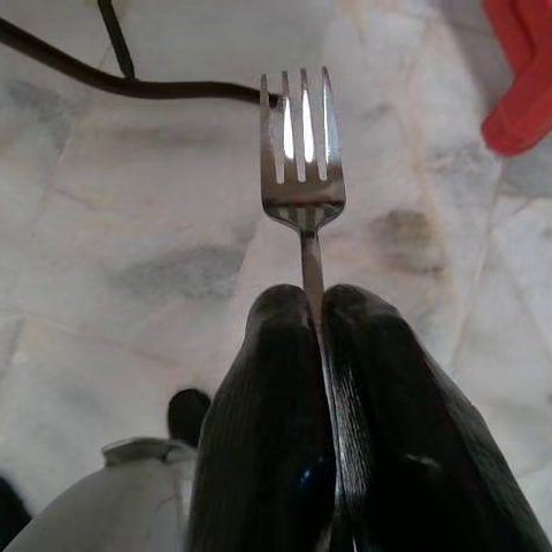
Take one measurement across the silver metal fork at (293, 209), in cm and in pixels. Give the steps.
True size: about 2.1 cm
Endpoints: (265, 213), (344, 204)
Size in pixels = sqrt((344 - 265)^2 + (213 - 204)^2) = 80 px
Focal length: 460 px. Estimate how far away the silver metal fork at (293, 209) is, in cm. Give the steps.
Depth = focal length * true size / size in pixels = 460 * 2.1 / 80 = 12.1 cm
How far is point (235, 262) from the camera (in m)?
0.648
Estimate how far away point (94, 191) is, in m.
0.676
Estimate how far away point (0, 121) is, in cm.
70.5
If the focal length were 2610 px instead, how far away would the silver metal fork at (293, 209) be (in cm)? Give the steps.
Depth = focal length * true size / size in pixels = 2610 * 2.1 / 80 = 68.5 cm
